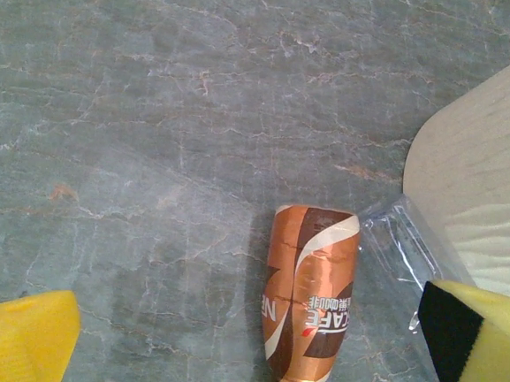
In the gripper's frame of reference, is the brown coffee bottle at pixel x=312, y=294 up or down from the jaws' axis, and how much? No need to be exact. down: 9 cm
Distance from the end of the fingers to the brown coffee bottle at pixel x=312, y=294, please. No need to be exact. 13 cm
